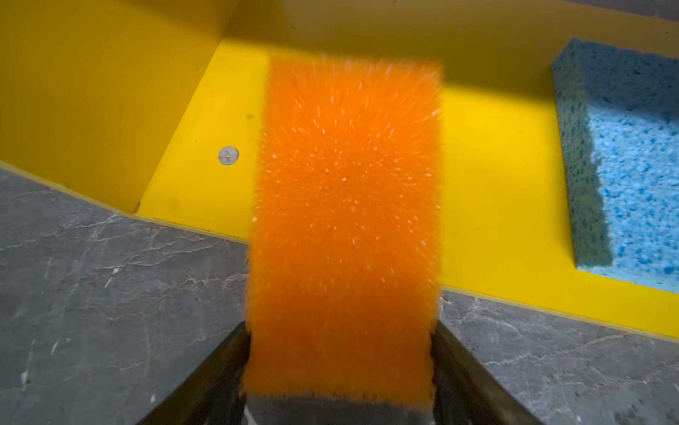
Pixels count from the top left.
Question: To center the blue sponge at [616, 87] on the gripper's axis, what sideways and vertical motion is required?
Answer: The gripper should go 143 millimetres right and 82 millimetres up.

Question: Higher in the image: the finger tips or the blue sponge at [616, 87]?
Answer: In the image, the blue sponge at [616, 87] appears higher than the finger tips.

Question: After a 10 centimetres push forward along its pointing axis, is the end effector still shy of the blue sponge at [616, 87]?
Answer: No.

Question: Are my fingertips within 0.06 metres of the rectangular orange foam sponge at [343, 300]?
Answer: Yes.

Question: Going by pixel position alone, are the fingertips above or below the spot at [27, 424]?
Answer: The fingertips appear above the spot at [27, 424] in the 2D image.

